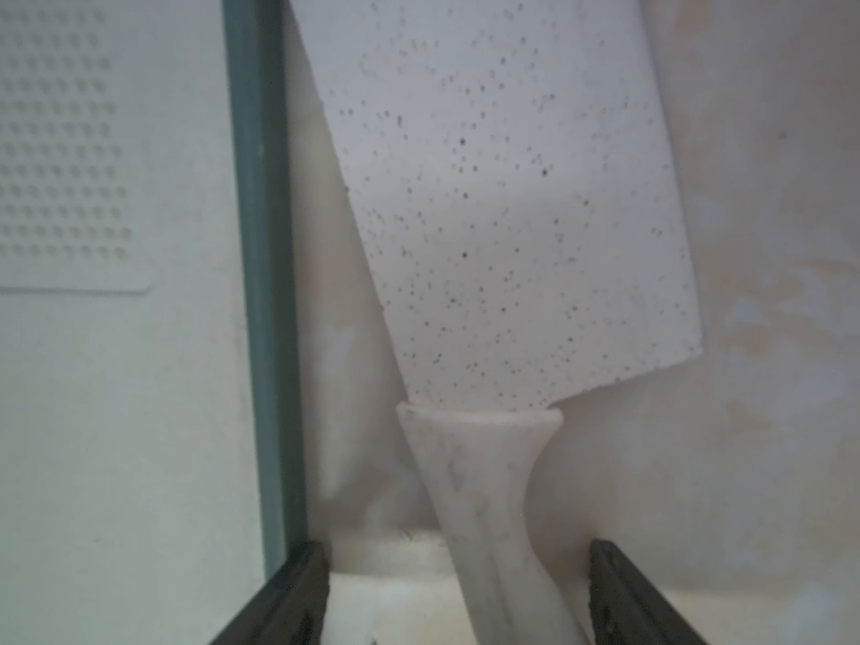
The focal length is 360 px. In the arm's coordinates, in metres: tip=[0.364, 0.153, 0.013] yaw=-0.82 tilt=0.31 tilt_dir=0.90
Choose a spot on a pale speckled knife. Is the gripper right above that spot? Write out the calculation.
Pale speckled knife: pixel (509, 223)
Spot straight below the gripper: (464, 538)
Gap right in the image ≈ 0.009 m
Gap up in the image ≈ 0.075 m
Image right, in the arm's axes = (cos(yaw), sin(yaw)) = (cos(-0.82), sin(-0.82)) = (0.682, -0.731)
Image up, in the arm's axes = (-sin(yaw), cos(yaw)) = (0.731, 0.682)
Move = gap right * image right + gap up * image up = 0.009 * (0.682, -0.731) + 0.075 * (0.731, 0.682) = (0.061, 0.045) m
Goal = tip + move = (0.364, 0.153) + (0.061, 0.045) = (0.425, 0.198) m
Distance to move = sqrt(0.061^2 + 0.045^2) = 0.076 m
Lined up (within 0.02 m)? 0.076 >= 0.02, so no
